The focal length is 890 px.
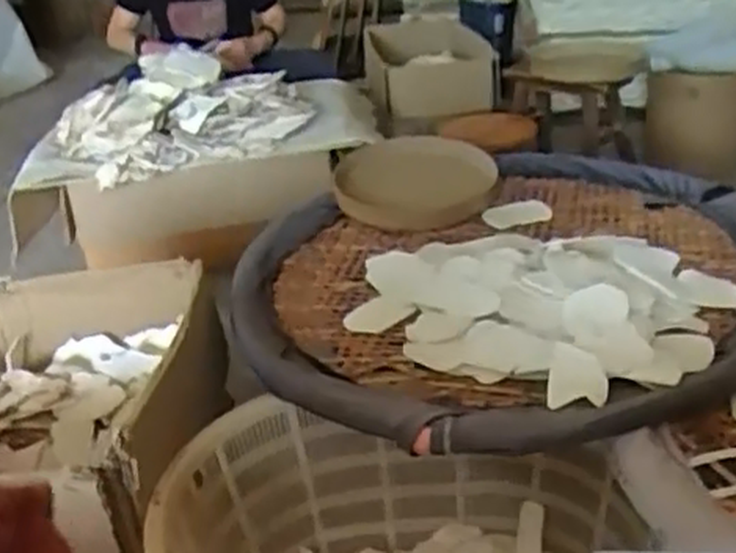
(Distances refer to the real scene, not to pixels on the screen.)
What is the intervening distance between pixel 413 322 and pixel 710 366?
0.438 meters

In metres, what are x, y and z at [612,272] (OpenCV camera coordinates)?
(0.356, -0.006, 1.283)

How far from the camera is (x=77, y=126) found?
7.673 feet

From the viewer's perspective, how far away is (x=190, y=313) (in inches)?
58.80

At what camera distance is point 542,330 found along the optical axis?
1.149m

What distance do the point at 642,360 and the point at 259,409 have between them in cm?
50.0

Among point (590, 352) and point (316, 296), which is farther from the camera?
point (316, 296)

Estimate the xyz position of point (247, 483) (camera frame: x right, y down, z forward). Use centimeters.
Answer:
(-17.2, 29.4, 126.9)

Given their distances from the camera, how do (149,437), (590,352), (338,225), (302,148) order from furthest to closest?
(302,148) → (338,225) → (149,437) → (590,352)

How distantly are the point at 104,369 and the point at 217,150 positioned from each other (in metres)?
1.026

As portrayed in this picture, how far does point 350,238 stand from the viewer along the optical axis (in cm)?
171.7

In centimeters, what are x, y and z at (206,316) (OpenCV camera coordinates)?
(-27.5, 6.8, 152.1)

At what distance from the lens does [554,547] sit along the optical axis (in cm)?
124.4

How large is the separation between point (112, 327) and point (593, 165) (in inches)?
41.28

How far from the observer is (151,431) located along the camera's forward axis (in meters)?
1.412

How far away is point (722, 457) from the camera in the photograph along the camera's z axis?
984mm

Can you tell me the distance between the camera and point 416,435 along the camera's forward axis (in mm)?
1040

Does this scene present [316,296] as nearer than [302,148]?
Yes

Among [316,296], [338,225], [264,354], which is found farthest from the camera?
[338,225]

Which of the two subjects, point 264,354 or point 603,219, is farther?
point 603,219

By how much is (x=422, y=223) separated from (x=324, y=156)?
0.722m

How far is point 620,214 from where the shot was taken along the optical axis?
158.9cm
